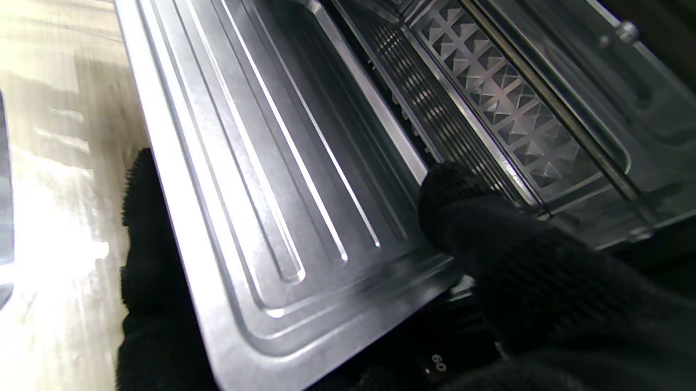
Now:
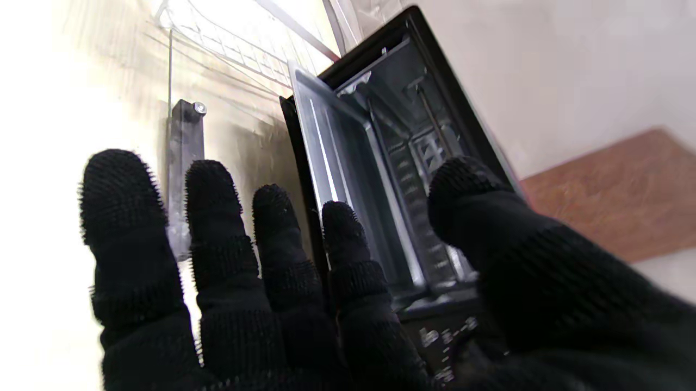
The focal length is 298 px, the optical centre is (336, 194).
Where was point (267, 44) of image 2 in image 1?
out of view
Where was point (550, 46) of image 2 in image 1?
out of view
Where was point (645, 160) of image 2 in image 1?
out of view
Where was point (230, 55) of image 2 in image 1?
out of view
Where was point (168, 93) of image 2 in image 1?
out of view
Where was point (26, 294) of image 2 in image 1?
out of view
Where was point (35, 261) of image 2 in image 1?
out of view
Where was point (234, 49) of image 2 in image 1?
out of view
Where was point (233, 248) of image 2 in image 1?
on the gripper
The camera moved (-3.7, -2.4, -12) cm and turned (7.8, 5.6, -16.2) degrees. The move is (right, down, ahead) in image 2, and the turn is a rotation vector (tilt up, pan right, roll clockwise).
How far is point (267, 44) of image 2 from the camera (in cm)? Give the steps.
Same point in image 1: out of view, so can't triangulate
Depth ~ 39.5 cm
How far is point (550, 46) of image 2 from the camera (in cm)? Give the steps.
Same point in image 1: out of view, so can't triangulate
Depth ~ 48.2 cm
